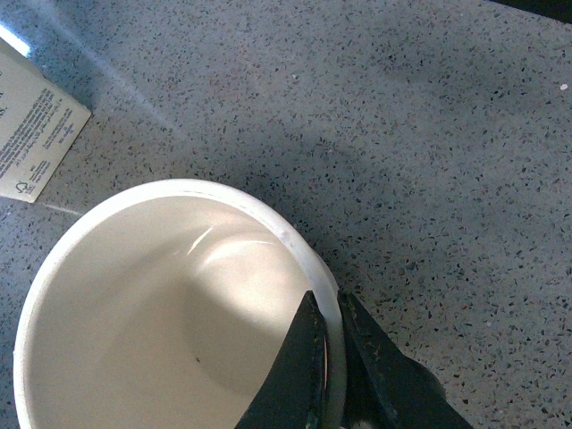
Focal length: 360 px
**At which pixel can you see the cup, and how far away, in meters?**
column 134, row 312, 0.143 metres

